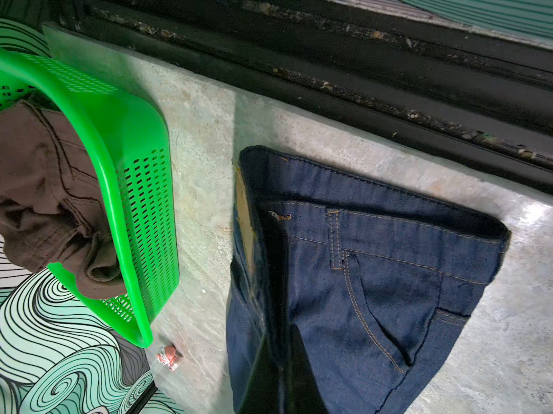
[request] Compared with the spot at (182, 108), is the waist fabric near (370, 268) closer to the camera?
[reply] Yes
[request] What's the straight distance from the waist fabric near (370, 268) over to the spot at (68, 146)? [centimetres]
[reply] 36.7cm
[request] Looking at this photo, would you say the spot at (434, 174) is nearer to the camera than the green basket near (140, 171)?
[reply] Yes
